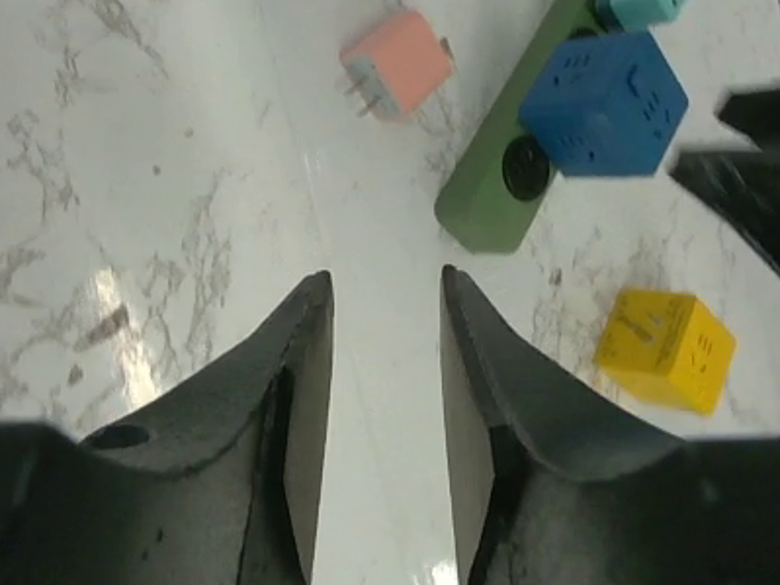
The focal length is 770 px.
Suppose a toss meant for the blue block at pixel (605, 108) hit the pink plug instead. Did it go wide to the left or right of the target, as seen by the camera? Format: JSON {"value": "left"}
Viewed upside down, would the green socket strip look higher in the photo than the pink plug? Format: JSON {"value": "yes"}
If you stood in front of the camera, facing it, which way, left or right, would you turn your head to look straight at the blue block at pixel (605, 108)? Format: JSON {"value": "left"}
